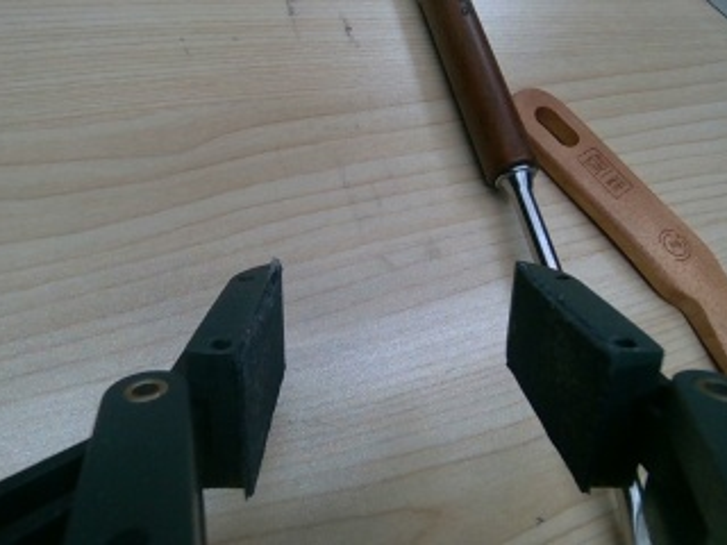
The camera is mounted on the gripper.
distance camera to the point at (485, 339) (cm) = 15.0
real distance the point at (550, 403) to the point at (689, 32) (cm) = 24.2
deeper of the point at (589, 173) and the point at (689, 32) = point at (689, 32)
Distance (the point at (703, 169), the point at (239, 482)) (cm) = 21.4
farther of the point at (550, 403) and the point at (364, 55) = point at (364, 55)
range to the point at (239, 482) (cm) = 7.4
